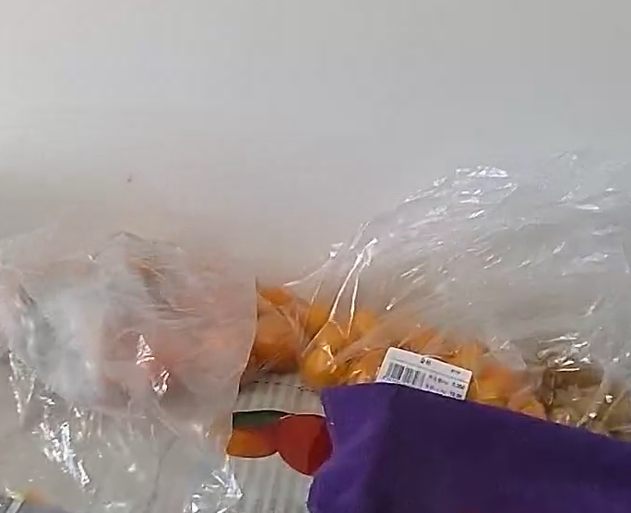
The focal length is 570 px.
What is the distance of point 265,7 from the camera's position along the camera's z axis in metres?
0.386

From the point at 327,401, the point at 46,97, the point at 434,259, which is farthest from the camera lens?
the point at 46,97

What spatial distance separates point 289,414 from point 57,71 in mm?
329

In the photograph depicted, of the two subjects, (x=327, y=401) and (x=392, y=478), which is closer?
(x=392, y=478)

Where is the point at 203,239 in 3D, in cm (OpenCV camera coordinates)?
(-8.8, -1.6, 44.2)

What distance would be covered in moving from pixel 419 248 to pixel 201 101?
7.67 inches

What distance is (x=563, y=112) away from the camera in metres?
0.382

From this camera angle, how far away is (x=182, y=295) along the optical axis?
33.6 cm

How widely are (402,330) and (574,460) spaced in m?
0.139

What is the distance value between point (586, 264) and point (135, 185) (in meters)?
0.344

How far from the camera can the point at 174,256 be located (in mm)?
368

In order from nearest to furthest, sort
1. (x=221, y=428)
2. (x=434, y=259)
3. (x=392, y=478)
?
(x=221, y=428), (x=392, y=478), (x=434, y=259)

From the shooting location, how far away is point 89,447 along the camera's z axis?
25.5 cm

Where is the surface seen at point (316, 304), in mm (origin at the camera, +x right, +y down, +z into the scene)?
(1, 32, 374)

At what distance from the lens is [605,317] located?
0.377 meters

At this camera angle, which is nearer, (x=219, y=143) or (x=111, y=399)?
(x=111, y=399)

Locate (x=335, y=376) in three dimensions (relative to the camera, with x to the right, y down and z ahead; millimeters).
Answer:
(12, 76, 356)

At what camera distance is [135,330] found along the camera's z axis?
11.74 inches

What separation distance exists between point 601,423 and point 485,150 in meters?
0.210

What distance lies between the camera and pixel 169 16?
393 millimetres

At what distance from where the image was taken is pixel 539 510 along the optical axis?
276 mm

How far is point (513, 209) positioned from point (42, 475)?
1.030ft
